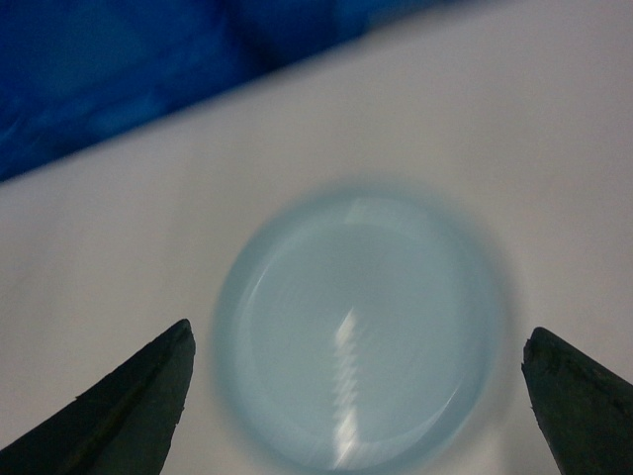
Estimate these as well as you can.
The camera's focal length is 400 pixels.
[INFO] forward distance from the jaw tips along the tool axis to the blurred blue tray at pixel (129, 64) (cm): 37.8
[INFO] the blurred blue tray at pixel (129, 64) lateral offset from jaws (cm): left: 22.1
[INFO] Up/down (gripper camera) from the gripper axis to the blurred blue tray at pixel (129, 64): up
